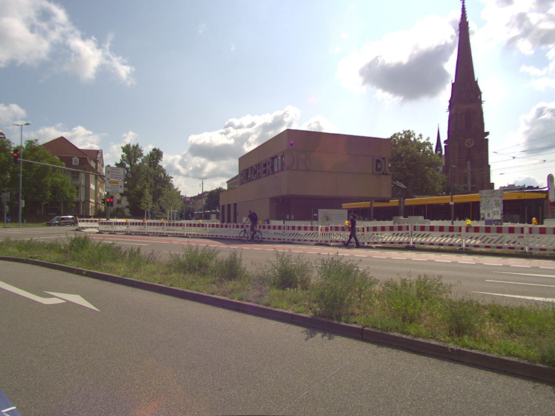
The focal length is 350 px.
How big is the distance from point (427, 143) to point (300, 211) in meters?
56.3

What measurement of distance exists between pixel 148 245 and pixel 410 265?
13.0 m

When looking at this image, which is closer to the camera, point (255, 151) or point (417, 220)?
point (417, 220)

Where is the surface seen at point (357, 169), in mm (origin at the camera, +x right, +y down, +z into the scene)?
(6097, -2890, 27124)

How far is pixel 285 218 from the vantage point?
94.1 ft

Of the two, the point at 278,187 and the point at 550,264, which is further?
the point at 278,187

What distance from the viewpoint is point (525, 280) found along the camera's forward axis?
27.6 feet

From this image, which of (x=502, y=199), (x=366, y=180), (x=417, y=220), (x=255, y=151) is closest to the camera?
(x=502, y=199)

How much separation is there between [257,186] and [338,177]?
25.6 ft

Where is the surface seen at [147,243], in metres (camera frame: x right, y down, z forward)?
(-7.49, 1.99, 19.58)

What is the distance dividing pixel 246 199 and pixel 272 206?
6.54m

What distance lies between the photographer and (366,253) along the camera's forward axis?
14580 mm

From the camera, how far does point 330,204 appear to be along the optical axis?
30.7 m

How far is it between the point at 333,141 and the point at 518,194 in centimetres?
1225

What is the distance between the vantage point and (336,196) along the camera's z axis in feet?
86.4

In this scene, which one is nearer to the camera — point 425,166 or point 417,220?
point 417,220

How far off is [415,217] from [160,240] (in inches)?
698

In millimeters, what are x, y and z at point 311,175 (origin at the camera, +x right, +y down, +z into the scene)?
(2477, -2283, 25542)

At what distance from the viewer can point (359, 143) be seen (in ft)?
89.6

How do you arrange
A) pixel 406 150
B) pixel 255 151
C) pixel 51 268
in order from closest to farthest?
pixel 51 268, pixel 255 151, pixel 406 150

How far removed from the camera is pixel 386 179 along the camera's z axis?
1105 inches

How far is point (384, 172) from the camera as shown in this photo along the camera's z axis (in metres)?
28.2

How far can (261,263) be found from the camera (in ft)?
37.4
